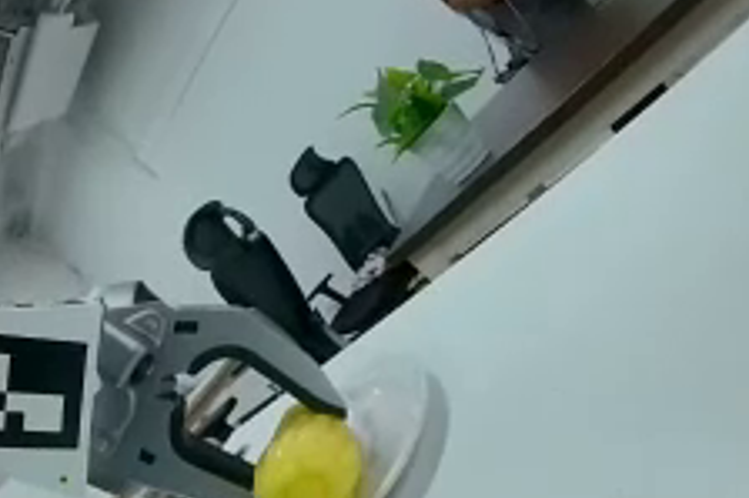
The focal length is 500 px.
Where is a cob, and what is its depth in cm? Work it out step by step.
Pixel: (305, 462)
Endpoints: (262, 457), (359, 457)
Size in the image = 359 - 262 = 97 px
True size ≈ 4.7 cm
Depth = focal length · true size / size in the image = 500 · 4.7 / 97 = 24.2 cm
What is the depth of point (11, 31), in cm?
248.4
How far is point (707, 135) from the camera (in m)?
0.246
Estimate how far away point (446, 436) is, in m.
0.252
